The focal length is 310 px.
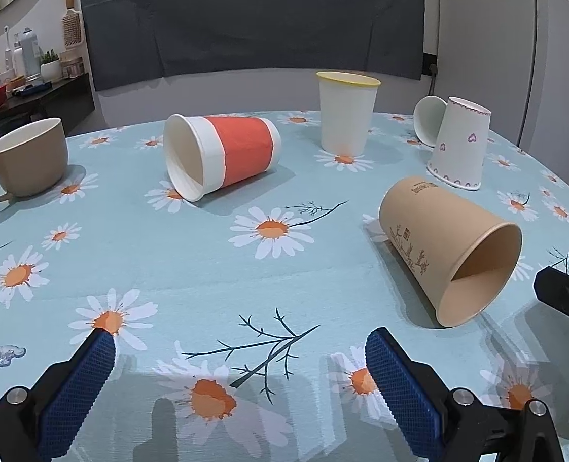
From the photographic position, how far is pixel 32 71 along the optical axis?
0.656 meters

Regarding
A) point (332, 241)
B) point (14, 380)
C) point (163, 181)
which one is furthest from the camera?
point (163, 181)

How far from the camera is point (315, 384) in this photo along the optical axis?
136mm

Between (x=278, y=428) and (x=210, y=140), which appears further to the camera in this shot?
(x=210, y=140)

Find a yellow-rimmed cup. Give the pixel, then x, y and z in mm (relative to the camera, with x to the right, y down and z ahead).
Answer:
(346, 115), at (70, -125, 320)

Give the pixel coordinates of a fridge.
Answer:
[513,49]

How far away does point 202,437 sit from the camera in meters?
0.110

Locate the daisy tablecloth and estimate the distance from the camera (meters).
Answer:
(158, 268), 0.192 meters

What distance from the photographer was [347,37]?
0.890 metres

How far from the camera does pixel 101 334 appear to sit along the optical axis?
92mm

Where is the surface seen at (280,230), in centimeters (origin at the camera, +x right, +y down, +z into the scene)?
(-0.3, 0.0, 23.1)

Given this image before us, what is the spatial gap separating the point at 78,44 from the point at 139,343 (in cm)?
101.6

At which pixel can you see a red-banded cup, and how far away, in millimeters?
(224, 153), 236 millimeters

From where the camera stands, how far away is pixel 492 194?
31.4 centimetres

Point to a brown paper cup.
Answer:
(448,247)

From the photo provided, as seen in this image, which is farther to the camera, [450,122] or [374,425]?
[450,122]

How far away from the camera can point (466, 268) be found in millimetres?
192

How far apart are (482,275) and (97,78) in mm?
1080

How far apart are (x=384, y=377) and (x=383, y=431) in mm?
46

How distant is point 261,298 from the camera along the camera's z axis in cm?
17.8

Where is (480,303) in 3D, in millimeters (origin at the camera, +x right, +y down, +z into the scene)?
(128, 44, 169)

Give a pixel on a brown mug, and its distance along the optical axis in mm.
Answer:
[29,163], 234 mm

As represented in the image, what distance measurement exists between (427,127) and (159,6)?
0.824 meters
